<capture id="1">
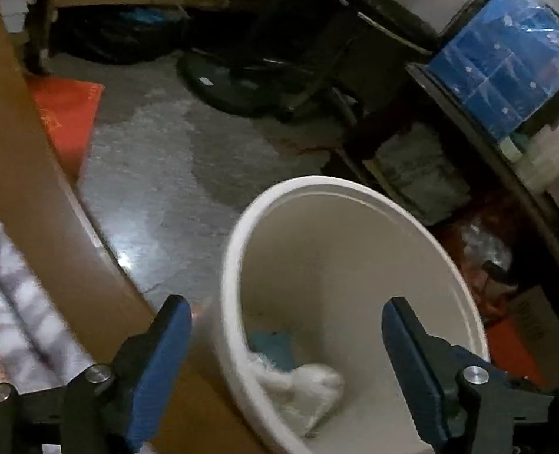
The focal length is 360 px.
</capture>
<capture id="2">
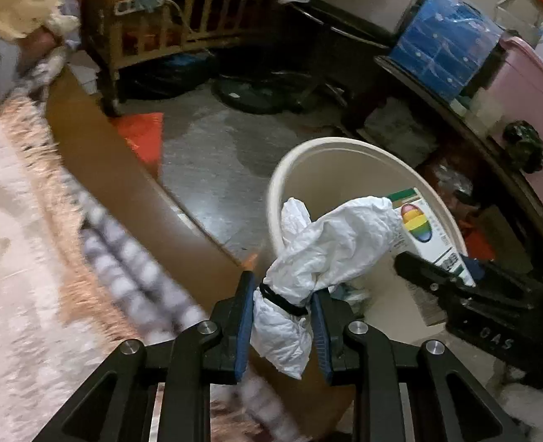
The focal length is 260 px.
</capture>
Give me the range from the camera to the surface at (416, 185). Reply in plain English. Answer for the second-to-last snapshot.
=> In camera coordinates, the surface at (416, 185) has a depth of 927 mm.
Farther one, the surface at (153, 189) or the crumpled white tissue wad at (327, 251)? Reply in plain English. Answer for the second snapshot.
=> For the surface at (153, 189) versus the crumpled white tissue wad at (327, 251), the deeper object is the surface at (153, 189).
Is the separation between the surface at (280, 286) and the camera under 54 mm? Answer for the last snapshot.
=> no
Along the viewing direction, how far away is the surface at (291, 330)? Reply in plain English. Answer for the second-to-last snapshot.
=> The depth at the surface at (291, 330) is 469 mm.
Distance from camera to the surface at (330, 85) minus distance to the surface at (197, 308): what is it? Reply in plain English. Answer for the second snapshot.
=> With the surface at (197, 308) set to zero depth, the surface at (330, 85) sits at 997 mm.
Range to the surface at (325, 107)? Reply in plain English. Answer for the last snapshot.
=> The depth of the surface at (325, 107) is 1208 mm.
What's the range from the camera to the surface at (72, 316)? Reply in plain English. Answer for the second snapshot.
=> The camera is separated from the surface at (72, 316) by 118 mm.
